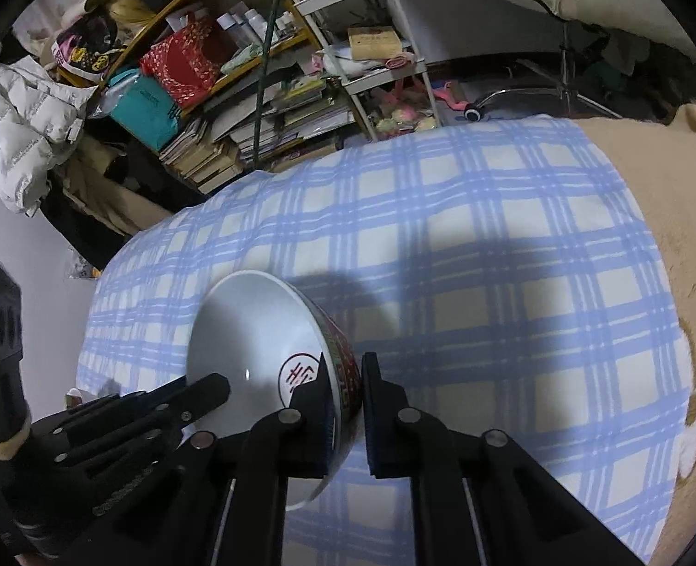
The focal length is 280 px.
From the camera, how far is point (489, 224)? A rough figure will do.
around 15 cm
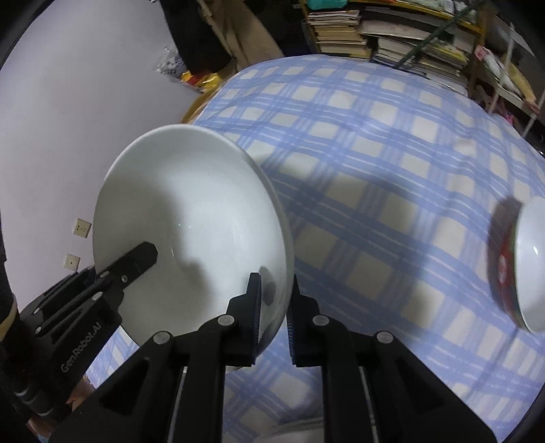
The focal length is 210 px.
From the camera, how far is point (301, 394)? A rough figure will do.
around 13 cm
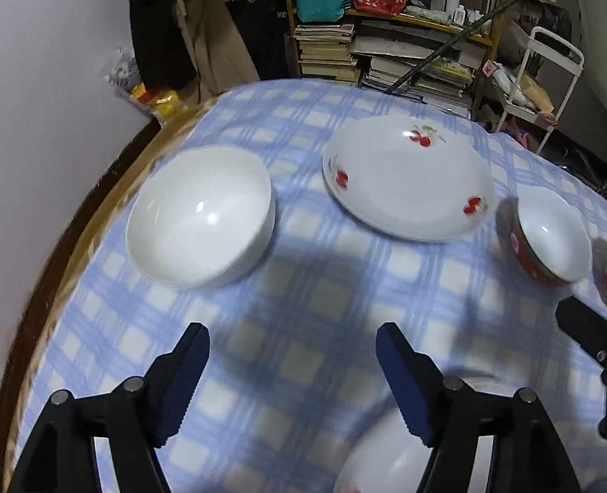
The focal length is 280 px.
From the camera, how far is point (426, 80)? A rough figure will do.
around 81 cm
